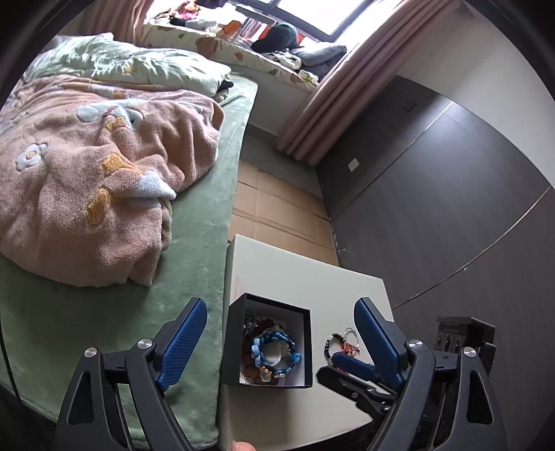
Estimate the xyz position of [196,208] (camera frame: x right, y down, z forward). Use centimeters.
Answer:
(-15.0, -5.9, 36.2)

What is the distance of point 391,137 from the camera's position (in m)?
1.111

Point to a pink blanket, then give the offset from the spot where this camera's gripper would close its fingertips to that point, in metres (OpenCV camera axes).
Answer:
(103, 180), offset (-0.210, -0.107, 0.054)

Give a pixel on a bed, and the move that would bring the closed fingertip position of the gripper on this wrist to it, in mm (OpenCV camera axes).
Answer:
[194, 243], offset (-134, -32, 191)

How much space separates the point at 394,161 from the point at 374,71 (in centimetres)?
75.0

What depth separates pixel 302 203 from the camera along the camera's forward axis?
4.692 feet

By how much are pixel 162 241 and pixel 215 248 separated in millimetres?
97

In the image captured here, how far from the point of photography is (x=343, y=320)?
404mm

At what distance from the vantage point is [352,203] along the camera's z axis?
1.311m

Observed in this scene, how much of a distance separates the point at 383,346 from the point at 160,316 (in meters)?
0.255

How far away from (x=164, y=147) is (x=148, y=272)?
23.5 cm

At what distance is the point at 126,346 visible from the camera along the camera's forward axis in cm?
18.3

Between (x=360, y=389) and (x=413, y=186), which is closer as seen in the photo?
(x=360, y=389)

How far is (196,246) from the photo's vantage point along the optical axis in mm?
320

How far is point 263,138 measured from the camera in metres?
1.651

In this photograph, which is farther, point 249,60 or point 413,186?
point 249,60

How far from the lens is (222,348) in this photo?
0.256 m

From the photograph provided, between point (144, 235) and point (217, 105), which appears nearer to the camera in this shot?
point (144, 235)

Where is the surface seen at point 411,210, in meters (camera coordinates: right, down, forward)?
(0.644, -0.149, 0.894)
